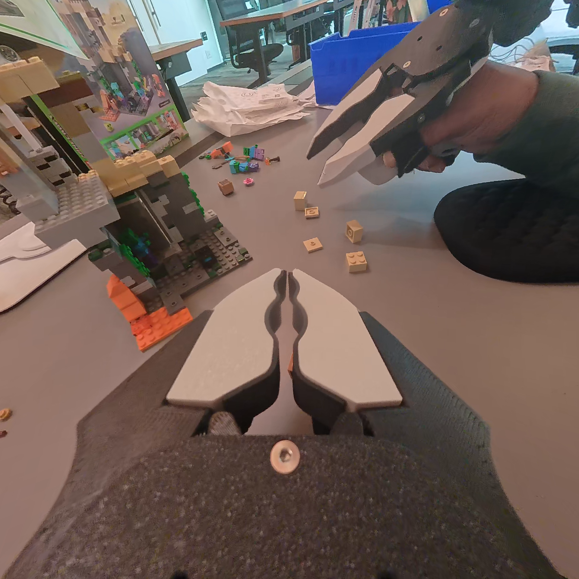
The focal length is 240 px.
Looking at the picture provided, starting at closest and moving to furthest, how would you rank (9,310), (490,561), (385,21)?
1. (490,561)
2. (9,310)
3. (385,21)

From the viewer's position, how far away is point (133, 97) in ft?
1.419

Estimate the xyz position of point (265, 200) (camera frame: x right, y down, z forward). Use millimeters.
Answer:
(-32, -120, 327)

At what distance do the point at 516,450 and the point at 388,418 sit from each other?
13.4 centimetres

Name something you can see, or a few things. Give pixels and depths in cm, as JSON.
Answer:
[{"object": "set box", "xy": [125, 94], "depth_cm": 42.0}, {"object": "blue bin", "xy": [344, 62], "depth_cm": 48.0}, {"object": "brick model", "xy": [162, 238], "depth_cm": 26.7}, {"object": "tan brick", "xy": [300, 200], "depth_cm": 29.1}]

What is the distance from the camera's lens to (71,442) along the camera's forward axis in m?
0.167

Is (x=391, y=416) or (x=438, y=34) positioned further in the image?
(x=438, y=34)

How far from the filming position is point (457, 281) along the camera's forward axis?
8.06 inches

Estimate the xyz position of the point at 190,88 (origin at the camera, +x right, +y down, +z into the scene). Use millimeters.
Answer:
(-1654, -3350, 4043)

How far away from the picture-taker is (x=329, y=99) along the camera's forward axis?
54.5cm

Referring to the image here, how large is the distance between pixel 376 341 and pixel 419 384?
0.70 inches

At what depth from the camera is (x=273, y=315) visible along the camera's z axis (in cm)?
9.8

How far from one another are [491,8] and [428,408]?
0.253 m

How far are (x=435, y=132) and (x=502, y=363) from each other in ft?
0.612

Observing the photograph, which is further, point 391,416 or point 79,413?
point 79,413

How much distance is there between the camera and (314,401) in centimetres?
7.0

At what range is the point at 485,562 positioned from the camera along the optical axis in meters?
0.038

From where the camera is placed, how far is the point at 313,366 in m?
0.073
